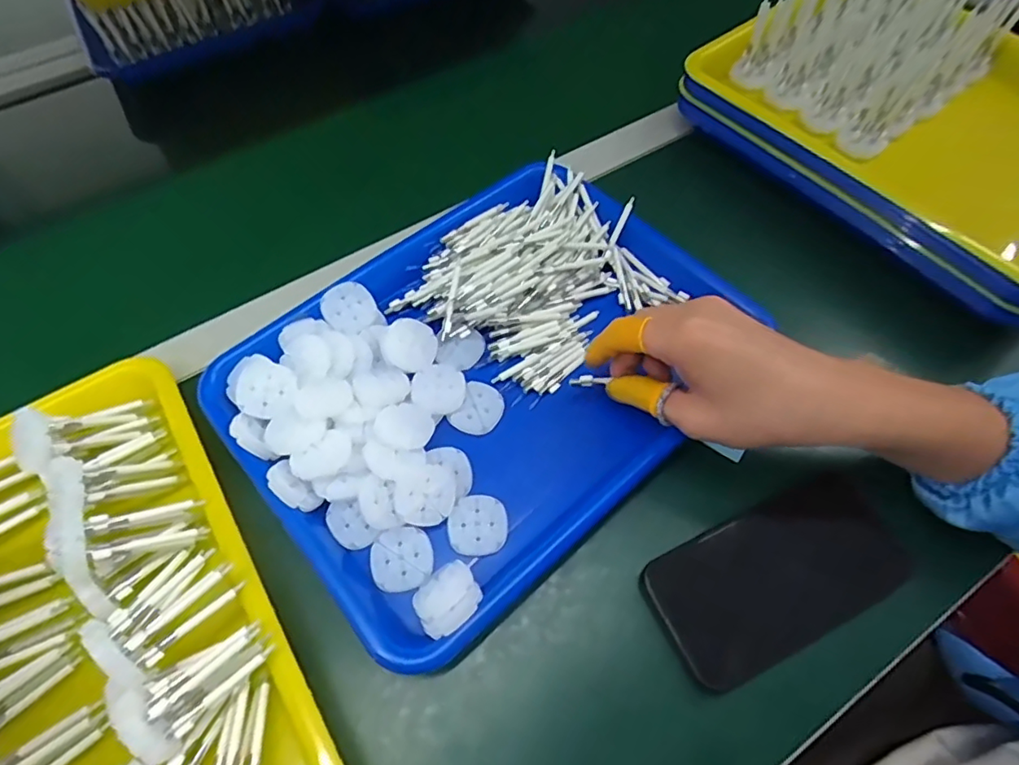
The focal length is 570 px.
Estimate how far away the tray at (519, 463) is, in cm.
38.3
